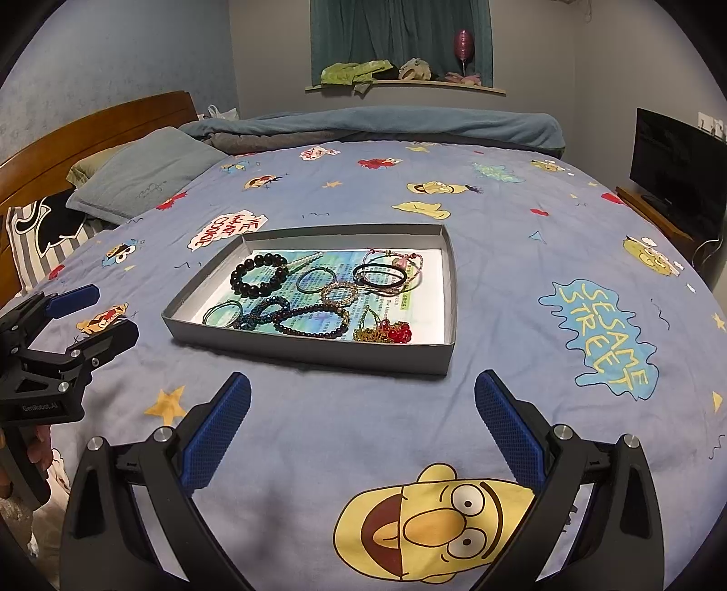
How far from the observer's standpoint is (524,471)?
0.06 m

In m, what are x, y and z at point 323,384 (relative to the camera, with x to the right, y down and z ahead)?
(-0.028, 0.066, 0.207)

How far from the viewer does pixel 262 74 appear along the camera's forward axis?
67.26 inches

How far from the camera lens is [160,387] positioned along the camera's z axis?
0.21 m

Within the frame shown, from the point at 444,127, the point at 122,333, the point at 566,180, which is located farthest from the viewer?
the point at 444,127

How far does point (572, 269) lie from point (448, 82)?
2149 mm

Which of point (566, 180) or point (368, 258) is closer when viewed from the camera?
point (368, 258)

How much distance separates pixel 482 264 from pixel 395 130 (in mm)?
960

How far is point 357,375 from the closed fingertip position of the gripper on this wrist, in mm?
82

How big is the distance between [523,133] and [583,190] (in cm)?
51.2

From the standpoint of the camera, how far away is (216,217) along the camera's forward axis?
1.781ft

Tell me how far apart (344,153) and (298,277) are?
718 millimetres

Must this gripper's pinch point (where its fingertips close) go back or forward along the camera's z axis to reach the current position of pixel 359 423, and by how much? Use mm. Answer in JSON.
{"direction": "forward", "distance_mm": 48}

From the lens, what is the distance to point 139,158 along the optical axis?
75.0 centimetres

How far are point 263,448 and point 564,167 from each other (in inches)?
43.41

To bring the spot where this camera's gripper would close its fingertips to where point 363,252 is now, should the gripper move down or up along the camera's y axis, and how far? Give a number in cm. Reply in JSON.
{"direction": "up", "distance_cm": 9.6}

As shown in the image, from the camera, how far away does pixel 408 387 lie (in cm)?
19.5

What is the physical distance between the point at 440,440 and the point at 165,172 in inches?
45.49

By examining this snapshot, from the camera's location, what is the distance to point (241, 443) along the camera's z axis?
0.17 m

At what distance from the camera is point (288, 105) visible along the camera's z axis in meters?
1.91

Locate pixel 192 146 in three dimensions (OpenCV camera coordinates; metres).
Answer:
(-0.774, -0.706, 0.987)

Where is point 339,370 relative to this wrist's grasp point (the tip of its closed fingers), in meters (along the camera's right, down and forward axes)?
(-0.017, 0.020, 0.085)

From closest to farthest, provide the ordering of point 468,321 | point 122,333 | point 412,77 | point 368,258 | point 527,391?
point 122,333, point 527,391, point 468,321, point 368,258, point 412,77

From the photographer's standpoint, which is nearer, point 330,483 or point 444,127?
point 330,483

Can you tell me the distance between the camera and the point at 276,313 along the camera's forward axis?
0.907 feet

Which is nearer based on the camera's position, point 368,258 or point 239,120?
point 368,258

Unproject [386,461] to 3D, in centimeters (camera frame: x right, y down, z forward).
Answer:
(1.7, 10.3, 15.5)
